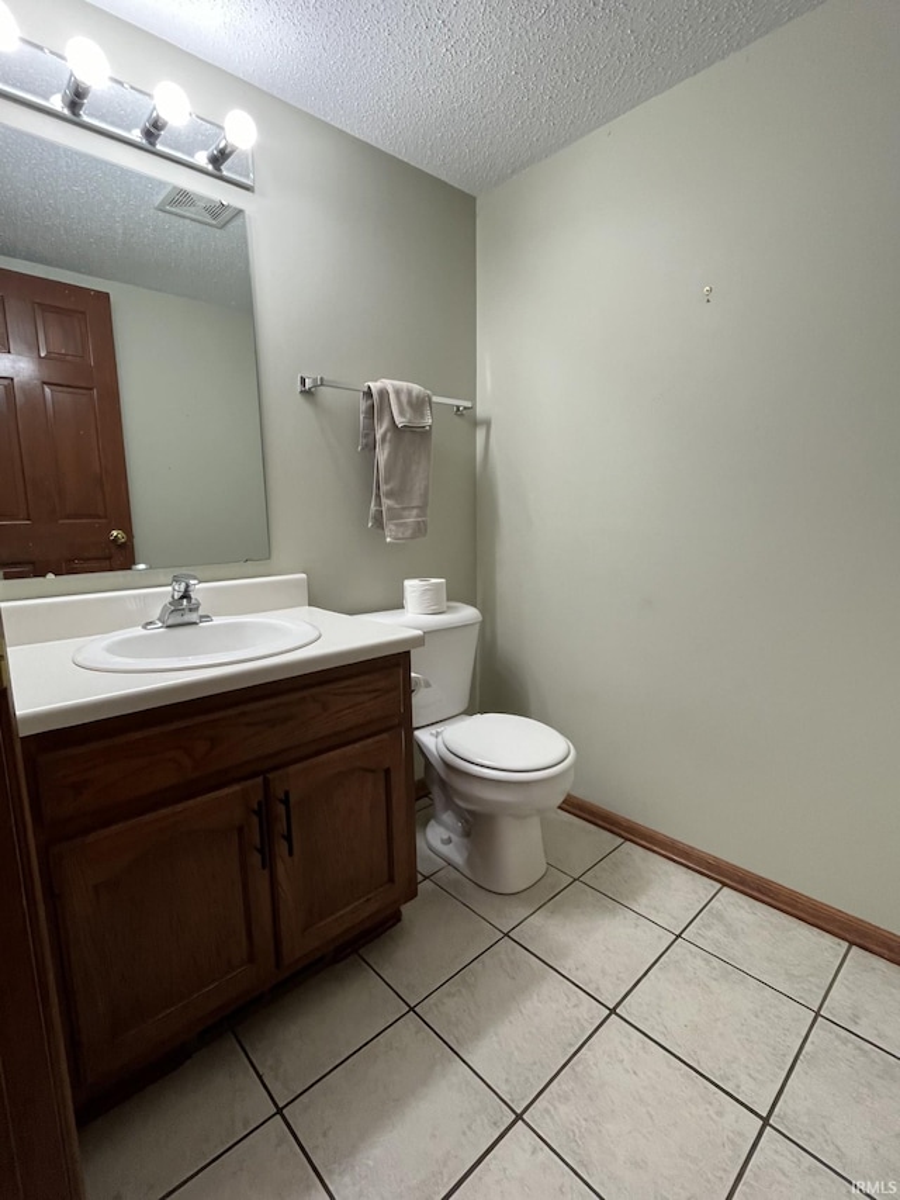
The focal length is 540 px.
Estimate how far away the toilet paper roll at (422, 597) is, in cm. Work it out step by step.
Edge pixels: (403, 597), (446, 597)
Physical size ≈ 14.0 cm
Size in the image = 446 - 403 = 43 px
Depth = focal length × physical size / size in the image = 540 × 14.0 / 43 = 175.8 cm
